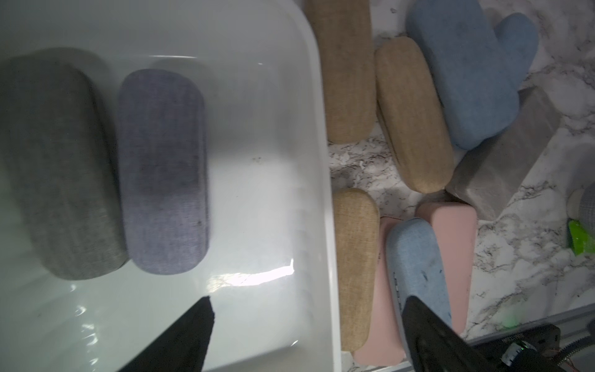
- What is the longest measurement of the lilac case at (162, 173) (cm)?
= 15.4
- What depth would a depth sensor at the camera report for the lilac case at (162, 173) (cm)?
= 16.1
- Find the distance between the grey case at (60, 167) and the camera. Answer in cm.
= 14.8
